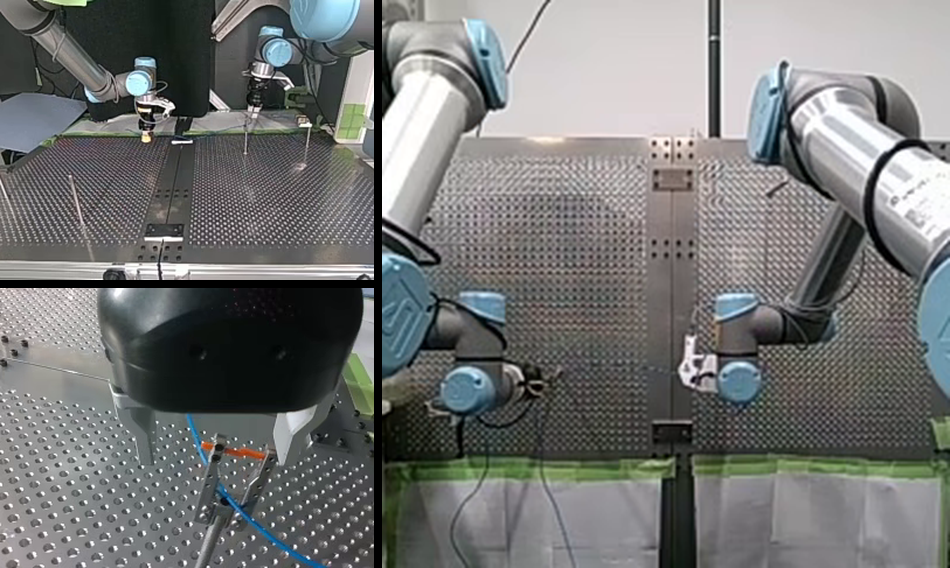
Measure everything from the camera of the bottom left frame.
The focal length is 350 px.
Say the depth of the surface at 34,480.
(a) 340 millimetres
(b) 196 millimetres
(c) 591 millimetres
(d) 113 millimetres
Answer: (a)
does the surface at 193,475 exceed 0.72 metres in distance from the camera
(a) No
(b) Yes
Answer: (a)
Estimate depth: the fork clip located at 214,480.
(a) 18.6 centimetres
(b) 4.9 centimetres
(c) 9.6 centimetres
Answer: (a)
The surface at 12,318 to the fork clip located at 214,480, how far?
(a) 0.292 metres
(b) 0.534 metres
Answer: (b)
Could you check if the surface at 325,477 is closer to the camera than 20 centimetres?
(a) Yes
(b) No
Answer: (b)
